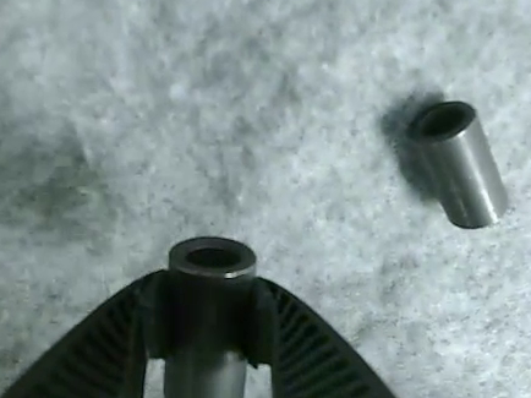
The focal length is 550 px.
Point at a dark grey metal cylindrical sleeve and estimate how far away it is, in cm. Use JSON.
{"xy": [448, 135], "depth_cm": 14.3}
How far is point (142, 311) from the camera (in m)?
0.11
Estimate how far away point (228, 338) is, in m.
0.11
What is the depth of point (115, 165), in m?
0.15
